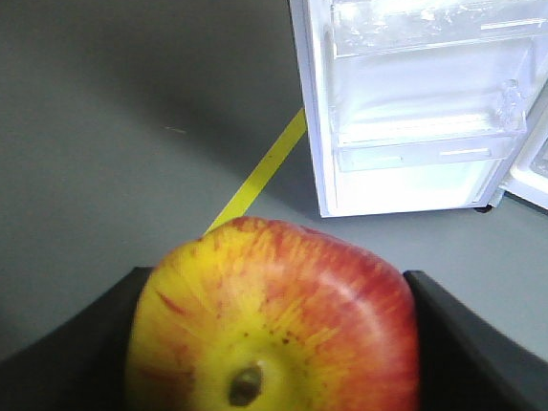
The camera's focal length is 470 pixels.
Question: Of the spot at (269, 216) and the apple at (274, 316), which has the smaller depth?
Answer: the apple at (274, 316)

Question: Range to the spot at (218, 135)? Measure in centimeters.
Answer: 136.7 cm

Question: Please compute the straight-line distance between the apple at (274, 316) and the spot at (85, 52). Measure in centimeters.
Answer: 172.0 cm

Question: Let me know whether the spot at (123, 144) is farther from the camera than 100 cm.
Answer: yes

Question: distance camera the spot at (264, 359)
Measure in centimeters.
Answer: 9.7 cm

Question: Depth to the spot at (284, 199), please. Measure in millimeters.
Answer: 1243 mm

